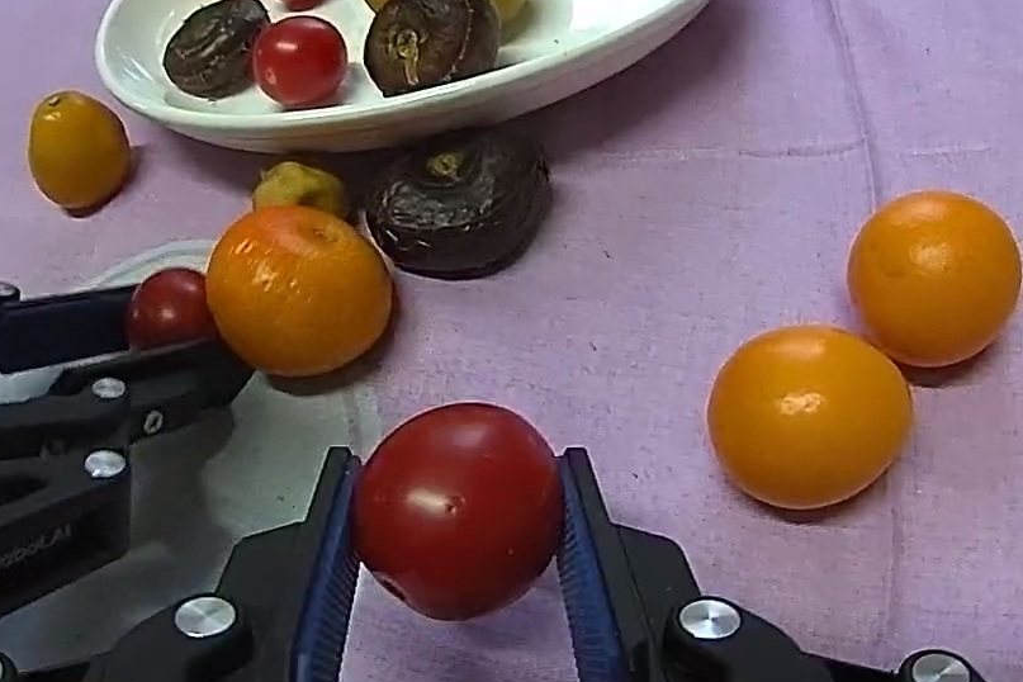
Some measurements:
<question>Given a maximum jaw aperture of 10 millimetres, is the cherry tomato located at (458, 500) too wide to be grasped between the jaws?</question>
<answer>yes</answer>
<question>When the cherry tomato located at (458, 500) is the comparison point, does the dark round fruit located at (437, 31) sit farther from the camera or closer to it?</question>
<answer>farther</answer>
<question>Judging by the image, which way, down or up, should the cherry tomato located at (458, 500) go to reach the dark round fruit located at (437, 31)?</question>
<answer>up</answer>
